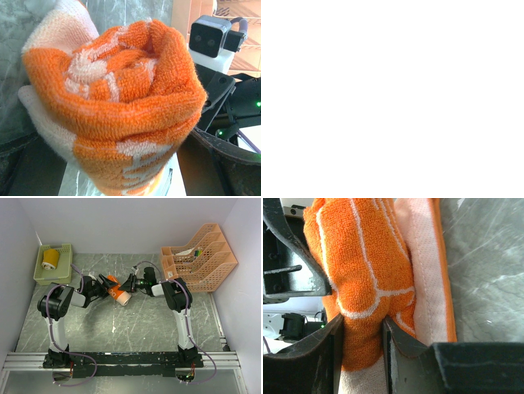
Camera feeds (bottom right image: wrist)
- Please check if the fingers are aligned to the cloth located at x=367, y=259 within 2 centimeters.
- No.
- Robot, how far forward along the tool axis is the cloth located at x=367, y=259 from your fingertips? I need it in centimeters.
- Approximately 2.1 centimeters.
